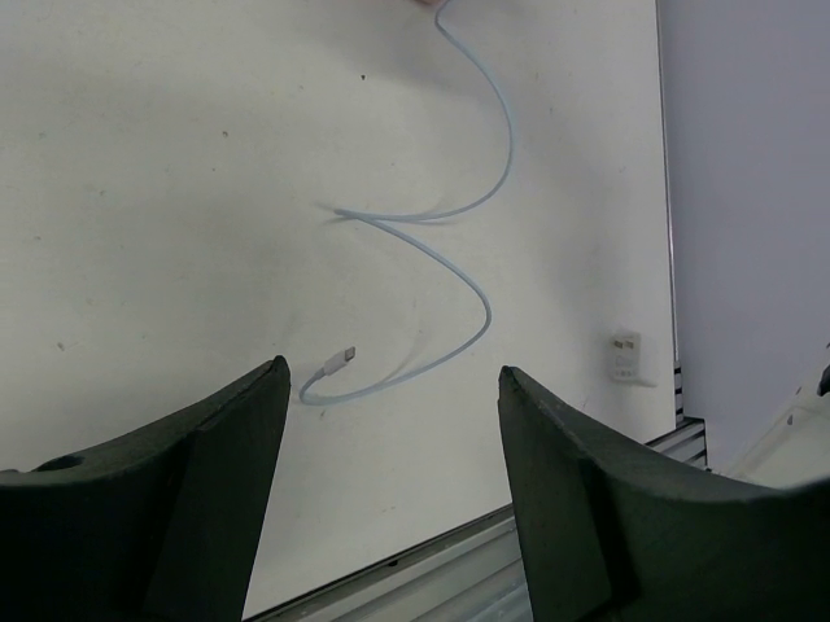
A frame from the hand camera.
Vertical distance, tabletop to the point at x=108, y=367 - 0.0 centimeters
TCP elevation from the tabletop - 17.2 centimeters
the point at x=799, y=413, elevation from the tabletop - 20.6 centimeters
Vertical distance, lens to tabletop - 28.9 centimeters
